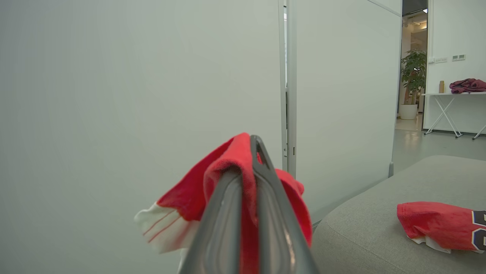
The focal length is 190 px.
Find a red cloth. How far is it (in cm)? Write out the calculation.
Location: (427, 218)
Edges: (440, 246), (443, 203)
Size in pixels = sqrt((443 - 440)**2 + (246 - 203)**2) = 43 px
Actual size ~ 9.2 cm
Depth = focal length * actual size / size in pixels = 190 * 9.2 / 43 = 40.7 cm
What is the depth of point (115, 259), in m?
0.506
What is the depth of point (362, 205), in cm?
59.3
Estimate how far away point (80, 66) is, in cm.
41.2
